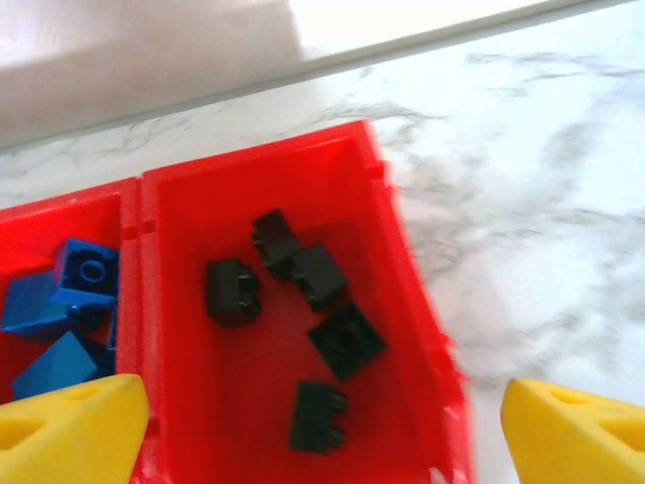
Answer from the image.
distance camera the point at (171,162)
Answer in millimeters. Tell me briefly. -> The depth of the point at (171,162) is 309 millimetres.
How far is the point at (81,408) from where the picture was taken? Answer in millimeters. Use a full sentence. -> Along the camera's viewing axis, the point at (81,408) is 73 millimetres out.
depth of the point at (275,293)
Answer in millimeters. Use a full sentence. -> The point at (275,293) appears at a camera distance of 247 millimetres.
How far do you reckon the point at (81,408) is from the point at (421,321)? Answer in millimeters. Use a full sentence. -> The point at (81,408) and the point at (421,321) are 118 millimetres apart.
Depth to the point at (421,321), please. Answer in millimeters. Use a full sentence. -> The photo places the point at (421,321) at a depth of 155 millimetres.
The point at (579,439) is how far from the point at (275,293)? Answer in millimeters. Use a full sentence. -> The segment joining the point at (275,293) and the point at (579,439) has a length of 194 millimetres.
